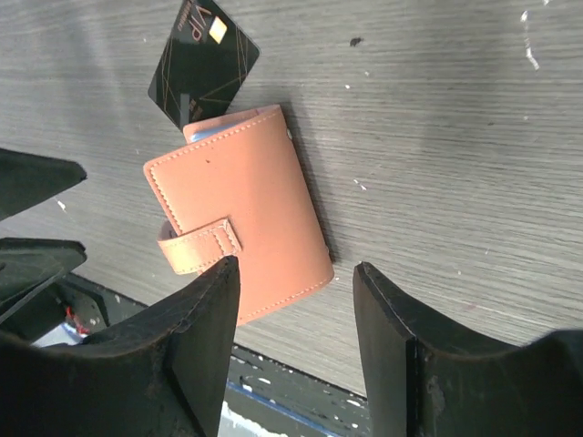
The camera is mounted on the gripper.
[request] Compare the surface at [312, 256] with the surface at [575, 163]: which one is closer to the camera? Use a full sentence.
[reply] Comparing the surface at [312, 256] with the surface at [575, 163], the nearer to the camera is the surface at [575, 163].
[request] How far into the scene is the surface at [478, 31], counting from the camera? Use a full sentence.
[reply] In this image, the depth of the surface at [478, 31] is roughly 150mm.
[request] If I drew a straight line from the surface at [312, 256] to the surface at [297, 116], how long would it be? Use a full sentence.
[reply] Going straight from the surface at [312, 256] to the surface at [297, 116] covers 78mm.
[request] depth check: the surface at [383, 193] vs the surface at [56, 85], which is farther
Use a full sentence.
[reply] Of the surface at [383, 193] and the surface at [56, 85], the one with the larger depth is the surface at [56, 85].
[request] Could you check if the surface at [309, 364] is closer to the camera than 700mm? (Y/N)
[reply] Y
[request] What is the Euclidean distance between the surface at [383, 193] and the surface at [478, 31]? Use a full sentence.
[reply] From the surface at [383, 193] to the surface at [478, 31] it is 85mm.
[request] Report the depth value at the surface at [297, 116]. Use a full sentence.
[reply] The camera is separated from the surface at [297, 116] by 212mm.
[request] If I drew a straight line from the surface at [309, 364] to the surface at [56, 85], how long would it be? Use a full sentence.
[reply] Measured point to point, the surface at [309, 364] and the surface at [56, 85] are 298mm apart.
